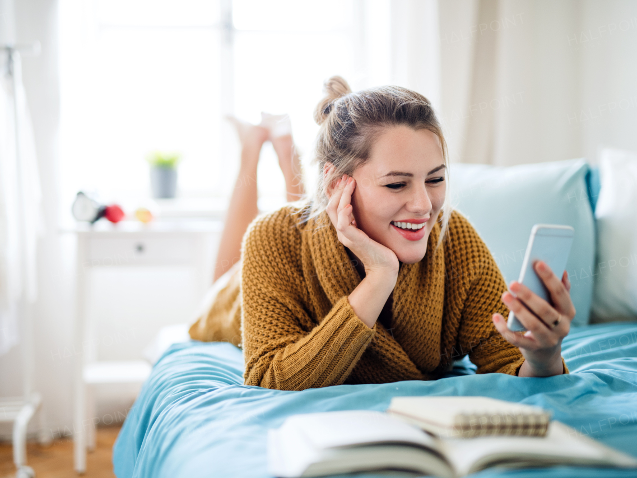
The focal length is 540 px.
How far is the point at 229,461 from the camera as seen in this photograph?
0.64m

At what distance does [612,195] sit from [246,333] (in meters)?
1.11

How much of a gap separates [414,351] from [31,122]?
1795 mm

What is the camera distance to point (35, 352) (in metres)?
2.16

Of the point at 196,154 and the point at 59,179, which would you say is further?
the point at 196,154

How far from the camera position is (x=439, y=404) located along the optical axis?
0.64m

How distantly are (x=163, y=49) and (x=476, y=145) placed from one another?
152 cm

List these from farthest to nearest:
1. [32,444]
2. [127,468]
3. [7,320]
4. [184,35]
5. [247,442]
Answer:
1. [184,35]
2. [32,444]
3. [7,320]
4. [127,468]
5. [247,442]

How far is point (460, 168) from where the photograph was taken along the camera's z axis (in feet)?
5.75

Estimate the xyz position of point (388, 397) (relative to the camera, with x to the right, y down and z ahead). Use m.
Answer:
(0.11, 0.24, 0.82)

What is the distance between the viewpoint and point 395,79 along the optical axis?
7.31 ft

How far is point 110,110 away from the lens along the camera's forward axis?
2.52m

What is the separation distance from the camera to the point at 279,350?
36.3 inches

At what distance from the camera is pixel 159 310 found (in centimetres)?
238

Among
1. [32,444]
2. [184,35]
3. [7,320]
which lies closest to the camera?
[7,320]

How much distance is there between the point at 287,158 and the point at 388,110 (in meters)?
0.89

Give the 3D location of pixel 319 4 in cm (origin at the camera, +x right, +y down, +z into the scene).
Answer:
(0, -114, 261)

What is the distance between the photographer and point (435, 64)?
2214mm

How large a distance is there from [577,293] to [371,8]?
1627 mm

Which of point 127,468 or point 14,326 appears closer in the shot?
point 127,468

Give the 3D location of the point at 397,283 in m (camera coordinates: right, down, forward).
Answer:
(0.15, 0.09, 1.03)

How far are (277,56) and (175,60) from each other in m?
0.49
